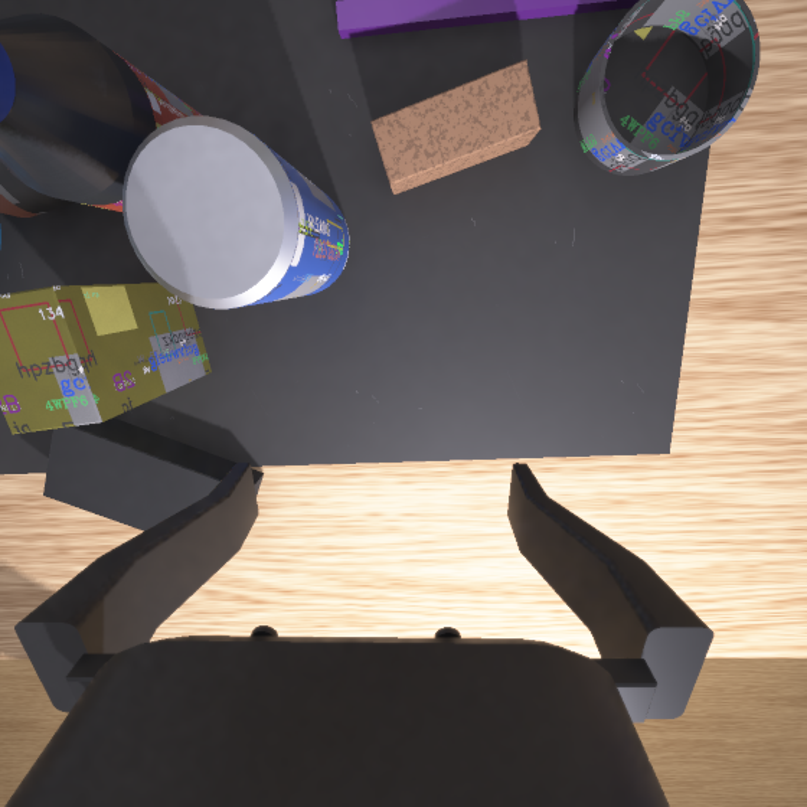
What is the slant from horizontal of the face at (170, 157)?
0 deg.
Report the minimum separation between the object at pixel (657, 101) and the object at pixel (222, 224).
5.6 inches.
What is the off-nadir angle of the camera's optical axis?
17 deg.
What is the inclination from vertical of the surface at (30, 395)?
90 deg.
